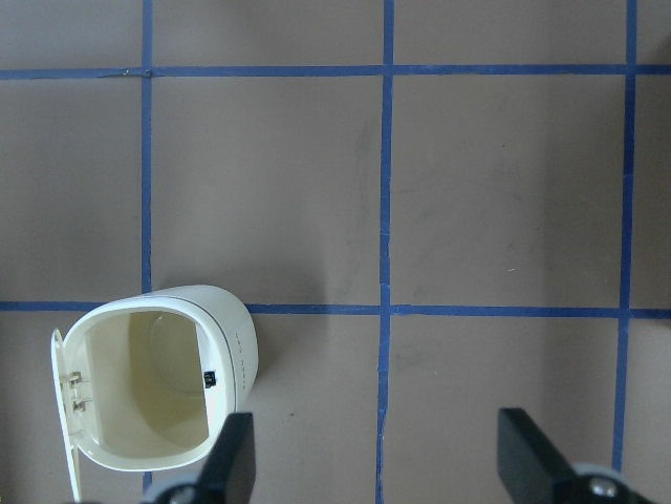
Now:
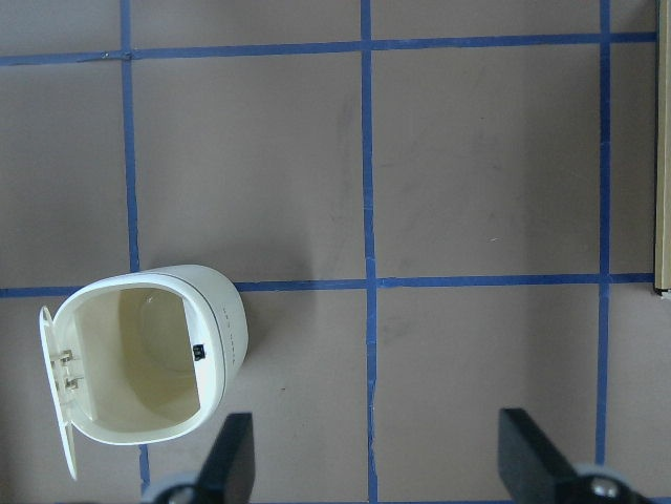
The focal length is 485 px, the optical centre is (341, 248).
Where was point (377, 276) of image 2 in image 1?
[392, 303]
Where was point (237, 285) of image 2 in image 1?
[249, 306]
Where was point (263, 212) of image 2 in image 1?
[278, 234]
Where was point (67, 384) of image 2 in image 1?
[75, 407]
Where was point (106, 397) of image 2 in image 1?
[113, 420]
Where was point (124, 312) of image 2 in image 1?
[134, 331]
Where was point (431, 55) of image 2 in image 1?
[453, 81]
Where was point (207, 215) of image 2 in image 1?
[221, 235]
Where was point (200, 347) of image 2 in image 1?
[211, 373]
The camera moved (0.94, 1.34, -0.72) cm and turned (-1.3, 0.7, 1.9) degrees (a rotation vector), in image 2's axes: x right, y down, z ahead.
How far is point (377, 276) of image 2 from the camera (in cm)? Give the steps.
In image 1: (392, 303)
Lens distortion: small
Without the rotation = (392, 303) rotated by (1.3, -0.7, -1.9) degrees = (388, 290)
Shift in y = 290 - 276 = 14 px
Pixels from centre = 290 - 248 = 42 px
Depth = (focal length * move down - pixels from centre * move ahead) / shift = (485 * 1.34 - 42 * (-0.72)) / 14 = (649.9 - (-30.24)) / 14 = 680.14 / 14 = 48.6 cm
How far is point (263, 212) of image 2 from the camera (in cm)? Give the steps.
In image 1: (278, 234)
Lens distortion: small
Without the rotation = (278, 234) rotated by (1.3, -0.7, -1.9) degrees = (271, 225)
Shift in y = 225 - 212 = 13 px
Pixels from centre = 225 - 248 = -23 px
Depth = (focal length * move down - pixels from centre * move ahead) / shift = (485 * 1.34 - (-23) * (-0.72)) / 13 = (649.9 - 16.56) / 13 = 633.34 / 13 = 48.7 cm
